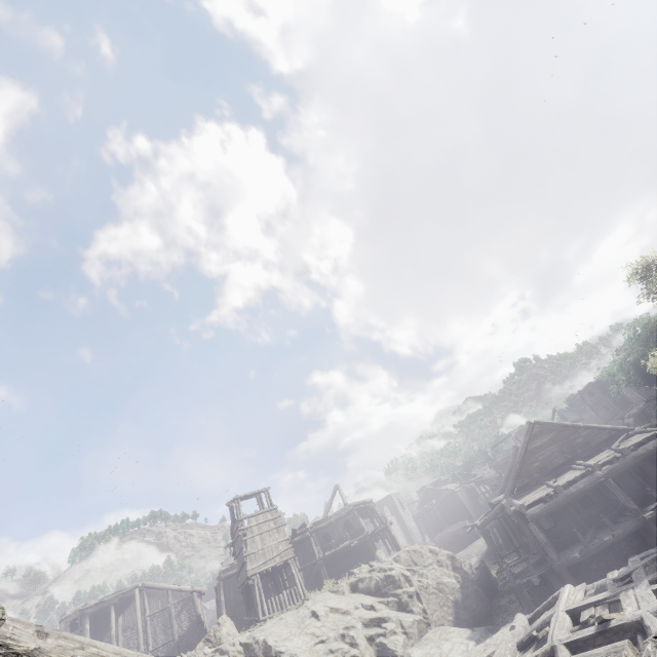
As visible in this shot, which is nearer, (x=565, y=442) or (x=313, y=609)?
(x=313, y=609)

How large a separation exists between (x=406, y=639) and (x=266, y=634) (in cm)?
758

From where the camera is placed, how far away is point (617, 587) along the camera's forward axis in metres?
10.0

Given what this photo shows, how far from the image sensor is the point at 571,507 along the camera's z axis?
18.8 m

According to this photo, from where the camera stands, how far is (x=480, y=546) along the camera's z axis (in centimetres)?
3981

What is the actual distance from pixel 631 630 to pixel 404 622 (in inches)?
551

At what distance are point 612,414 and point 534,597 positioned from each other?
44748mm

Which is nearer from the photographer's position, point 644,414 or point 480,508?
point 644,414

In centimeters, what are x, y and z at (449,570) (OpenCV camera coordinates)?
(848, 1700, 2309)

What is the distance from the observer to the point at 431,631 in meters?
19.3

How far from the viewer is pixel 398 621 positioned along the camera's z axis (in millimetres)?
17891

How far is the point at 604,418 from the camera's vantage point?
5316 cm

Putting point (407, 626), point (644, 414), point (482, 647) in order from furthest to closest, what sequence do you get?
point (644, 414)
point (407, 626)
point (482, 647)

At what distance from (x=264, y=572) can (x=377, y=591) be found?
8527 millimetres

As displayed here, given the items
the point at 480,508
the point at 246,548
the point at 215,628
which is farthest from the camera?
the point at 480,508

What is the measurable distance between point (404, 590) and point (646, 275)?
72.9 ft

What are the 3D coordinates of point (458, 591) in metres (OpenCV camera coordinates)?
(8.72, 17.67, 22.05)

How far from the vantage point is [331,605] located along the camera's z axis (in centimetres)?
1789

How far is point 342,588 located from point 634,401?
4249 centimetres

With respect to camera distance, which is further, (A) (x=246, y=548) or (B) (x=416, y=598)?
(A) (x=246, y=548)

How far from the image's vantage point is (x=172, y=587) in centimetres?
3650

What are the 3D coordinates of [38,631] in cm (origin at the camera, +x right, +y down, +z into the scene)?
(-363, 380, 411)

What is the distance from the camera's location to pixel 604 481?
56.5 ft
